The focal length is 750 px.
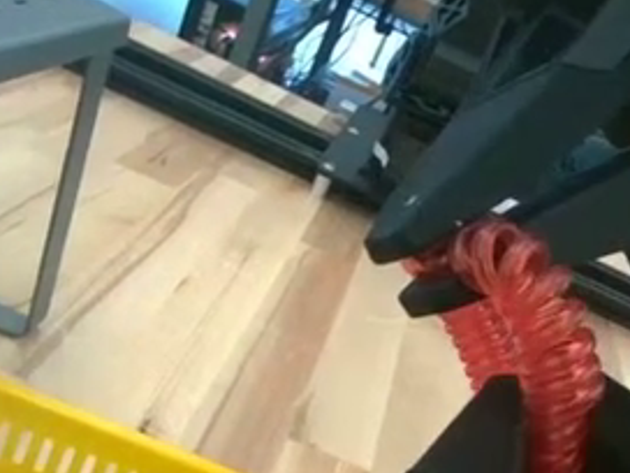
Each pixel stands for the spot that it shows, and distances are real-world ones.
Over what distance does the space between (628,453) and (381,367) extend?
37.7 centimetres

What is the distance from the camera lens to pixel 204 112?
0.646 metres

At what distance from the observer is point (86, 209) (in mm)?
483

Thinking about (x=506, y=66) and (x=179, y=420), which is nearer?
(x=506, y=66)

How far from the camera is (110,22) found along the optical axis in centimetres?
30.0

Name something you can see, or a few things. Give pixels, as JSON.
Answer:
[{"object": "red-orange spiral coil cord", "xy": [529, 328]}]

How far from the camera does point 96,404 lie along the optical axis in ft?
1.150

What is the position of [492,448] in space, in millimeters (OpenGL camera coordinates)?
(18, -22, -76)

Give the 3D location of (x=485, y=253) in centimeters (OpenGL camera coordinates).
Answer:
(2.2, -0.2, -9.6)

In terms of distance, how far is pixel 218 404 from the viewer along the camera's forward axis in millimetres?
374

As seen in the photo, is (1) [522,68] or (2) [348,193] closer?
(1) [522,68]

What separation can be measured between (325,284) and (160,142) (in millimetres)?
179

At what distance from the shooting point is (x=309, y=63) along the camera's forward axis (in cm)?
287.3

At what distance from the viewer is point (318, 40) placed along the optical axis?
2.920 meters

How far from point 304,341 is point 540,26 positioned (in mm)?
326

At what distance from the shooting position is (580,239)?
109 mm

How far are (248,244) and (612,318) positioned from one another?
0.326 metres

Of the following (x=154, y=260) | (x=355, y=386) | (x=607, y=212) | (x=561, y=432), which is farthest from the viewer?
(x=154, y=260)
